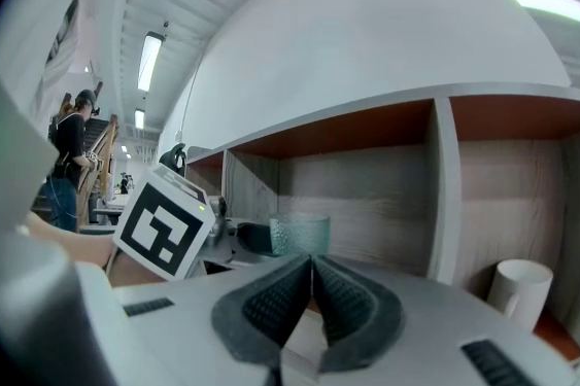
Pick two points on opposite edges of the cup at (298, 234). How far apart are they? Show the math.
Actual size ≈ 6.4 cm
Opposite edges: (270, 234), (329, 234)
Size in pixels = 329 - 270 = 59 px
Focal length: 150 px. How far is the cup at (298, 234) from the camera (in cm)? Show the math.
Depth = focal length × actual size / size in pixels = 150 × 6.4 / 59 = 16.3 cm
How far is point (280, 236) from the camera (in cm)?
15.6
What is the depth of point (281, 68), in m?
0.401
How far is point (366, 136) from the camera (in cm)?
19.4
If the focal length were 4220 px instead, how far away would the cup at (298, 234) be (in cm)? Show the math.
Depth = focal length × actual size / size in pixels = 4220 × 6.4 / 59 = 457.8 cm
